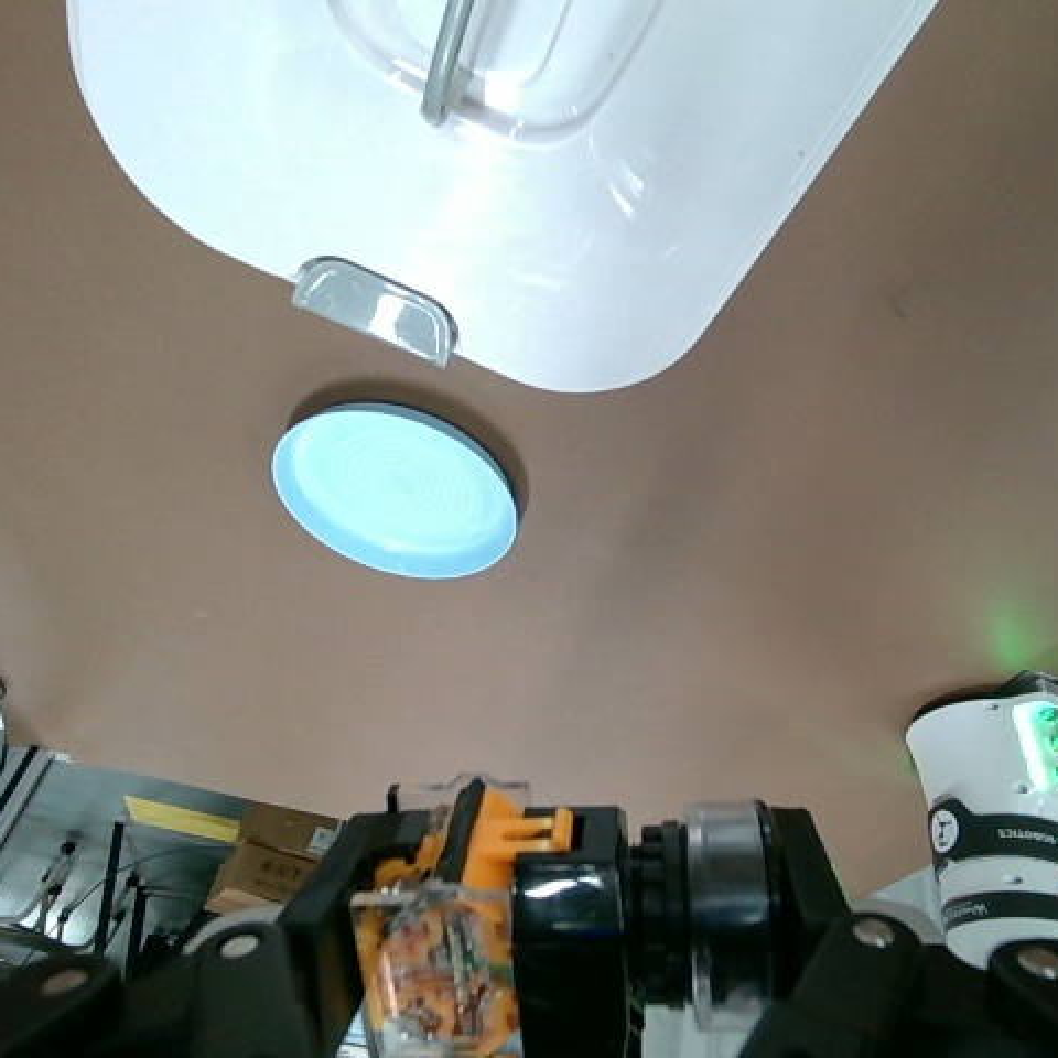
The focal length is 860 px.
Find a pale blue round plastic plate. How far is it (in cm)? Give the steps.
Position in the image: (389, 483)
Endpoints: (276, 449), (516, 530)
Span in the image = √((516 − 276)² + (530 − 449)²) = 253 px
True span ≈ 19.1 cm
Distance from the camera = focal length × true span / span in the image = 860 × 19.1 / 253 = 64.9 cm
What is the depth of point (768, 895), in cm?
12.7
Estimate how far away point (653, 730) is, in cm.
93.4
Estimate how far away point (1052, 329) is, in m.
0.50
